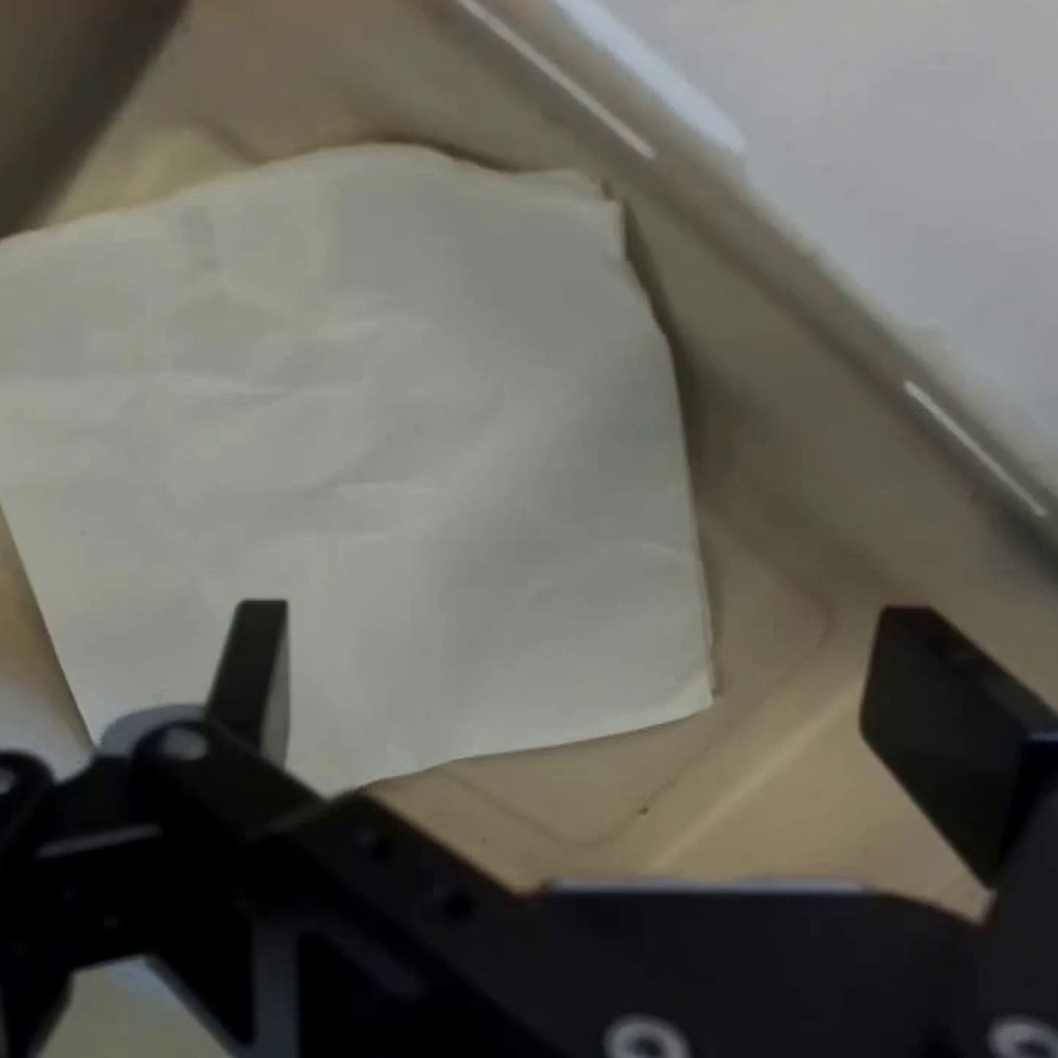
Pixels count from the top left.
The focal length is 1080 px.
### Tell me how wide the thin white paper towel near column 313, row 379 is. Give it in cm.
12 cm

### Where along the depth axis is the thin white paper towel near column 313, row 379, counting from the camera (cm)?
19 cm

